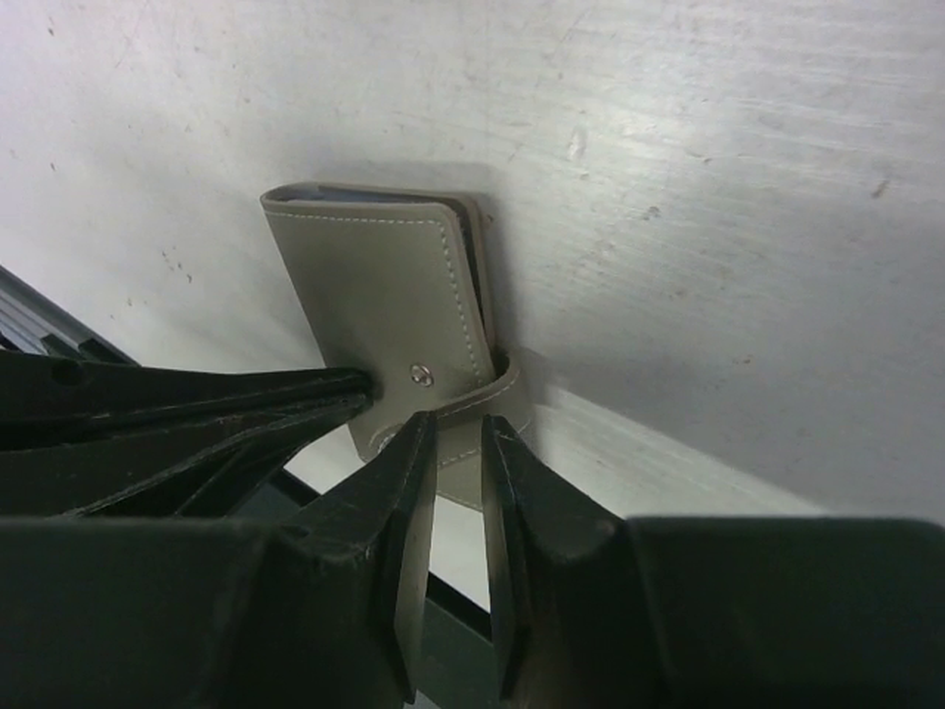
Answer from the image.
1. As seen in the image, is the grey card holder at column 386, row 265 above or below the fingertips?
above
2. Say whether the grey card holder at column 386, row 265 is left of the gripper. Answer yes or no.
yes
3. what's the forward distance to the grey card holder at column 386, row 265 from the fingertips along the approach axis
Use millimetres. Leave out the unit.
34
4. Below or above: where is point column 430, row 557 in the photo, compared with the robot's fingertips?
below
